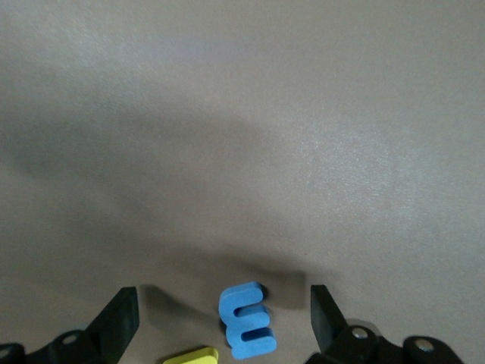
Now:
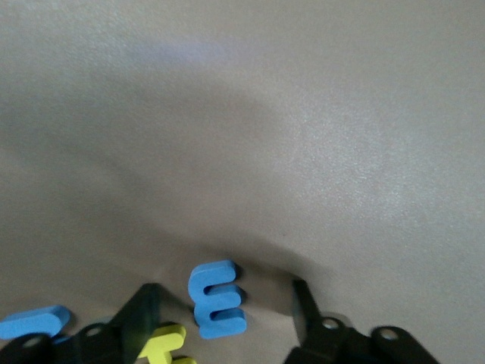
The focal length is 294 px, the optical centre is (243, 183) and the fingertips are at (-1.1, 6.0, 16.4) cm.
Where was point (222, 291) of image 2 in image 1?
[251, 312]
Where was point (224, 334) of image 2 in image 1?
[256, 353]
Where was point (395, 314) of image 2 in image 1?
[419, 322]
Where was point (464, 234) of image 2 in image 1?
[478, 241]
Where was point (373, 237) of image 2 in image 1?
[391, 250]
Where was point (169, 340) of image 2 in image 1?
[203, 363]
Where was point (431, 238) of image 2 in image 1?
[446, 247]
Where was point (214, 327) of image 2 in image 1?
[245, 348]
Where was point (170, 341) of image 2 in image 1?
out of view
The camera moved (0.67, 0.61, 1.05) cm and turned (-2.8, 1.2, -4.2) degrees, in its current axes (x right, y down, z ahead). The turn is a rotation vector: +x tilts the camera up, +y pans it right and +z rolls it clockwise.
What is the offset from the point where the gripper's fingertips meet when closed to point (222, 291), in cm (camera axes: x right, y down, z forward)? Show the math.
Match in image 1: (251, 312)
Lens distortion: small
Corrected for the turn = (251, 312) rotated by (2.8, -1.2, 4.2) degrees = (236, 295)
Disparity in x = 236 - 222 = 14 px
Pixels from centre = 236 - 243 = -7 px
Depth = (focal length × move right - pixels from centre × move ahead) / disparity = (294 × 0.67 - (-7) × 1.05) / 14 = (196.98 - (-7.35)) / 14 = 204.33 / 14 = 14.6 cm
Right of the camera = (x - centre x) × depth / focal length = (222 - 243) × 14.6 / 294 = -1.0 cm
Down from the camera = (y - centre y) × depth / focal length = (291 - 183) × 14.6 / 294 = 5.4 cm
Offset = (right, down, depth) - fingertips = (-1.0, 5.4, 14.6) - (-1.1, 6.0, 16.4) = (0.1, -0.6, -1.8) cm
Would the fingertips close on that exact spot? yes
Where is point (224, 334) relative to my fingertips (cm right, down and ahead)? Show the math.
Match in image 1: (256, 353)
Lens distortion: small
Corrected for the turn = (256, 353) rotated by (2.8, -1.2, 4.2) degrees = (238, 335)
Disparity in x = 238 - 224 = 14 px
Pixels from centre = 238 - 243 = -5 px
Depth = (focal length × move right - pixels from centre × move ahead) / disparity = (294 × 0.67 - (-5) × 1.05) / 14 = (196.98 - (-5.25)) / 14 = 202.23 / 14 = 14.4 cm
Right of the camera = (x - centre x) × depth / focal length = (224 - 243) × 14.4 / 294 = -0.9 cm
Down from the camera = (y - centre y) × depth / focal length = (334 - 183) × 14.4 / 294 = 7.4 cm
Offset = (right, down, depth) - fingertips = (-0.9, 7.4, 14.4) - (-1.1, 6.0, 16.4) = (0.2, 1.4, -2.0) cm
Would the fingertips close on that exact spot? maybe
